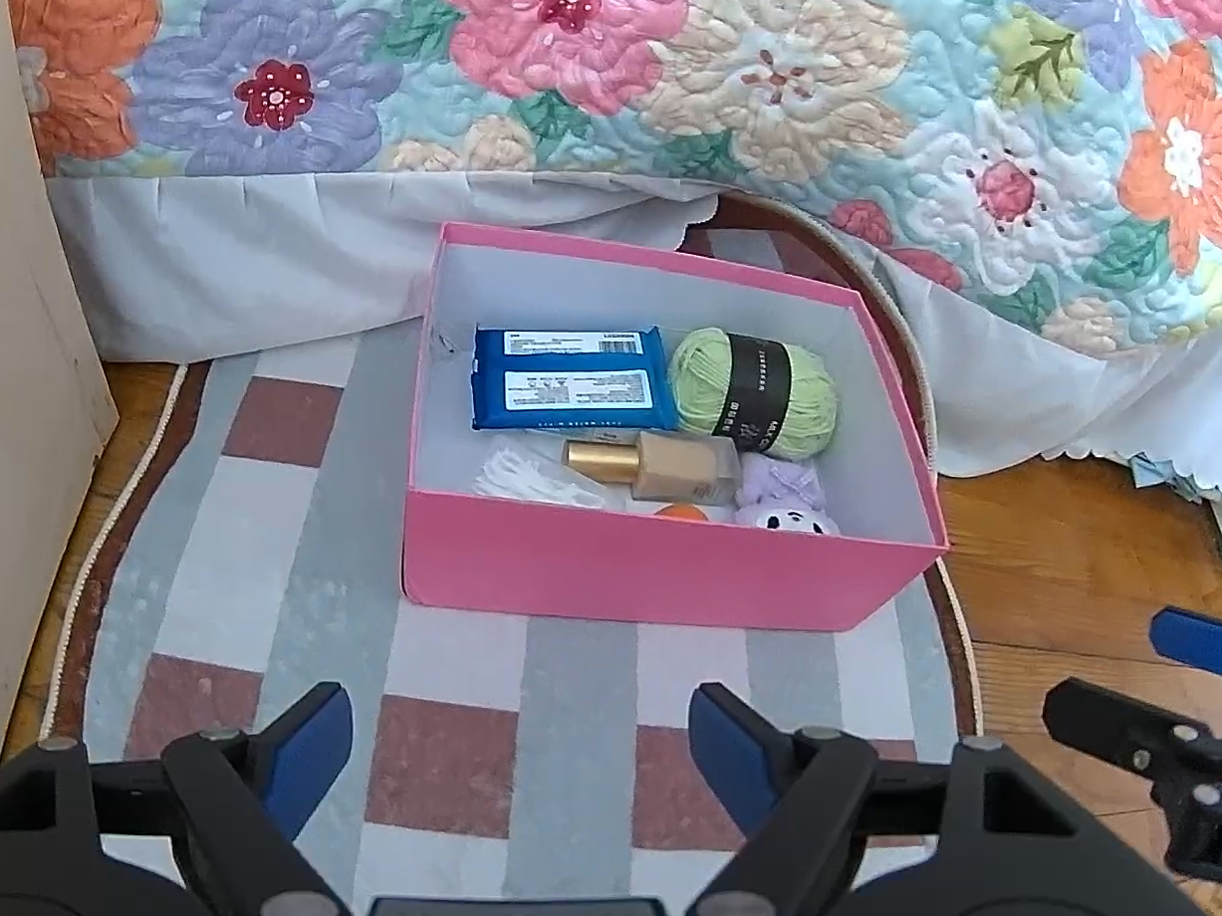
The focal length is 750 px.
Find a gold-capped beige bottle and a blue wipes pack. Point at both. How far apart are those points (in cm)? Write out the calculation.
Gold-capped beige bottle: pixel (658, 465), depth ≈ 44.7 cm
Blue wipes pack: pixel (564, 378), depth ≈ 46.2 cm
Difference across the image ≈ 7.9 cm
Depth difference = 46.2 − 44.7 = 1.5 cm
Straight-line distance = √(difference across the image² + depth difference²) = √(7.9² + 1.5²) = 8.0 cm
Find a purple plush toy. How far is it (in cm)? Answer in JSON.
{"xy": [788, 500], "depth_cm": 44.1}
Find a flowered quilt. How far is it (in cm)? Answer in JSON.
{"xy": [605, 39], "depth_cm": 37.4}
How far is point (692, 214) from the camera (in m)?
0.496
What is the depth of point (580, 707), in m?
0.389
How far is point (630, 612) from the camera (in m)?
0.409
